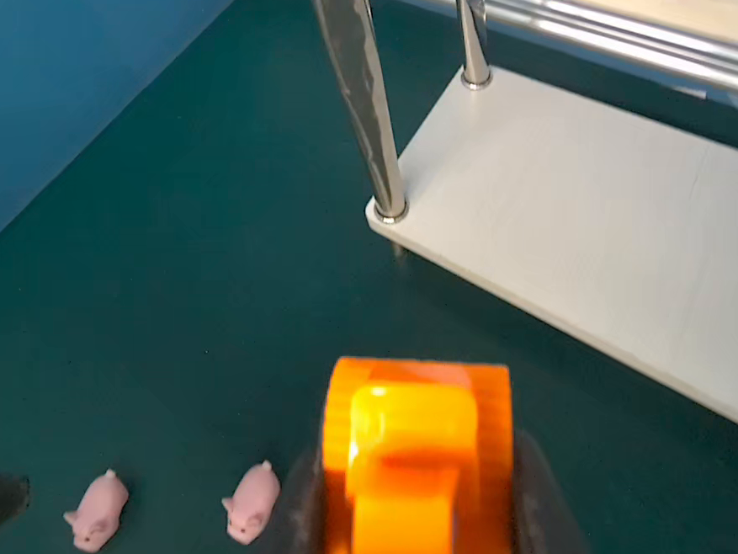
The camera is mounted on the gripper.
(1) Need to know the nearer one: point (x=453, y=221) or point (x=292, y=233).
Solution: point (x=453, y=221)
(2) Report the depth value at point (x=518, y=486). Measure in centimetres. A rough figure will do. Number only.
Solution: 9
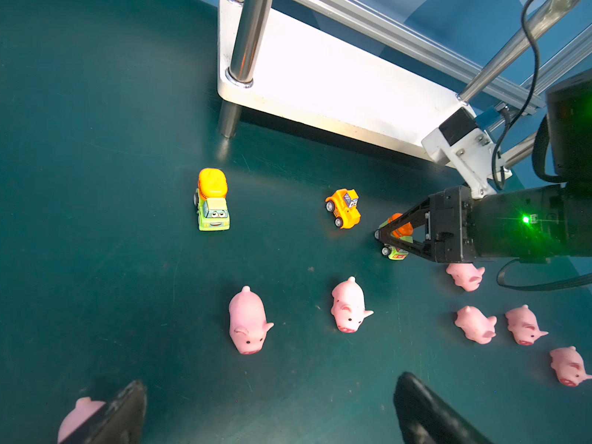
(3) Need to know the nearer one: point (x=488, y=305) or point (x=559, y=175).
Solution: point (x=559, y=175)
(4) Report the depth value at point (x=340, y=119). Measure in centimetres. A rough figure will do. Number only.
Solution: 31
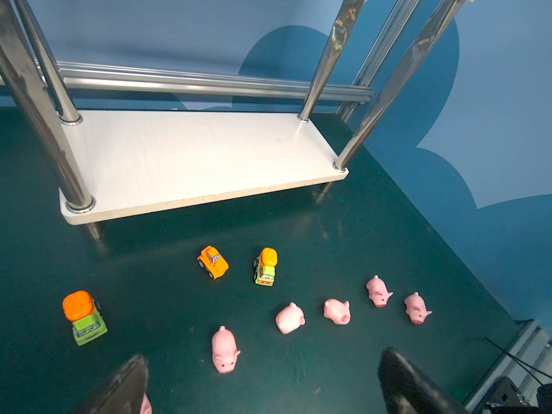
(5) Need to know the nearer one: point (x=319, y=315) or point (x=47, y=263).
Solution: point (x=47, y=263)
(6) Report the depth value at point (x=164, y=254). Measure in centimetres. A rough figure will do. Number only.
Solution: 34
